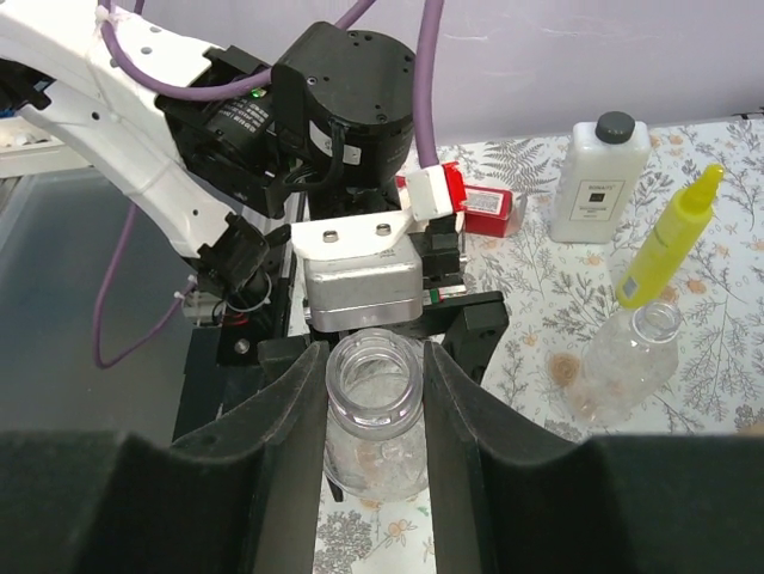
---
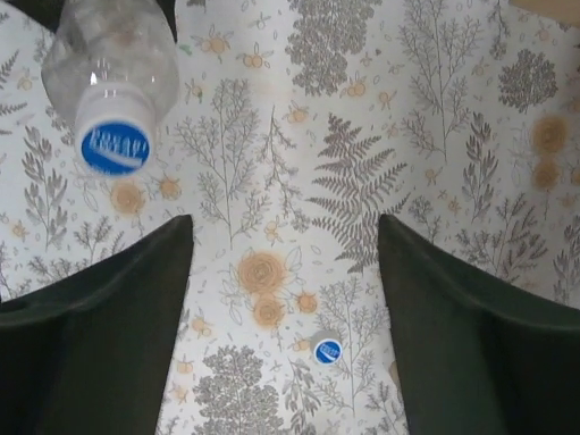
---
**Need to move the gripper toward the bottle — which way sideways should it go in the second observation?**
left

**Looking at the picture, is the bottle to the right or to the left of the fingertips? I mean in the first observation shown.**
right

